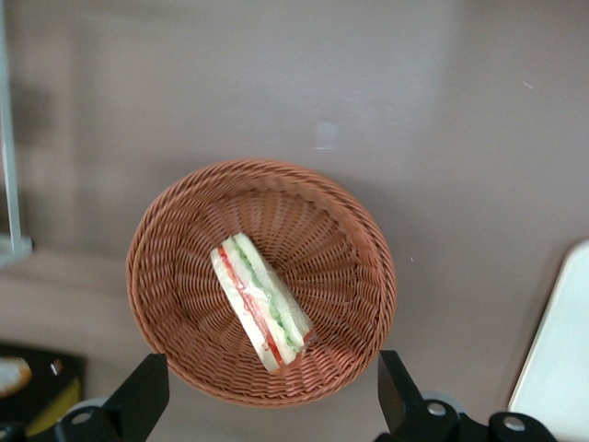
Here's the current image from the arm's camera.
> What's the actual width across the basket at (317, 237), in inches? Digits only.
11.5
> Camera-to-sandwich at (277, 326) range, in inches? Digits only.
13.3
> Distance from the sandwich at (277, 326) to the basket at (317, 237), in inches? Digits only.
4.7
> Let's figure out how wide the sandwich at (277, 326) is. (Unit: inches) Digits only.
2.2
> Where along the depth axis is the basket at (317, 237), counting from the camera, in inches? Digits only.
16.3
